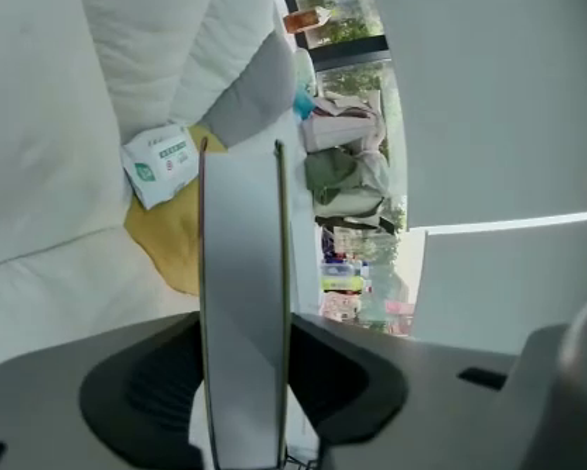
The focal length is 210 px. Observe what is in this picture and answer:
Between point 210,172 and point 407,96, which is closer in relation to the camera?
point 210,172

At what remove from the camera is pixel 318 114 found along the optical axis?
0.686 metres

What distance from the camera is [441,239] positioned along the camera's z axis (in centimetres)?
94.9

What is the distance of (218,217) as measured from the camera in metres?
0.083

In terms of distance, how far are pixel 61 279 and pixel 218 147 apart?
467mm

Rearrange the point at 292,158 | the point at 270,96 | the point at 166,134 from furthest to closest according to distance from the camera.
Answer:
the point at 292,158 > the point at 270,96 > the point at 166,134

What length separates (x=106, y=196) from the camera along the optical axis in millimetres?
189

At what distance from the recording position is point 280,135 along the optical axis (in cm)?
62.6

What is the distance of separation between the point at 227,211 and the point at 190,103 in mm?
406

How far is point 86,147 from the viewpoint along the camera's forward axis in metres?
0.134

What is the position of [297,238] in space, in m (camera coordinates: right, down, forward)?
(0.018, 0.015, 0.869)

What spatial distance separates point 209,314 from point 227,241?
3.1cm

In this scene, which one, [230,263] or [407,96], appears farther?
[407,96]

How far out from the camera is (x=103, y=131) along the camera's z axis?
154mm

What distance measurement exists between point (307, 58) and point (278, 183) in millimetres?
838

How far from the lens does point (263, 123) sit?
0.563 metres

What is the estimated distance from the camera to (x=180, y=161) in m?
0.329

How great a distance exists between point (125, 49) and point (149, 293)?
31.9cm

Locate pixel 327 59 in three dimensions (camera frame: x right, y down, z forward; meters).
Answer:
(0.186, -0.756, 0.773)

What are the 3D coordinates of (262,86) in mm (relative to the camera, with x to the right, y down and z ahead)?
(-63, -370, 454)

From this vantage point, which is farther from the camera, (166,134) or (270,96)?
(270,96)

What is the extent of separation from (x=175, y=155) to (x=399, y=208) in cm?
111.2

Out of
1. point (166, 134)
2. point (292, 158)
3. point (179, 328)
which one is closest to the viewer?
point (179, 328)
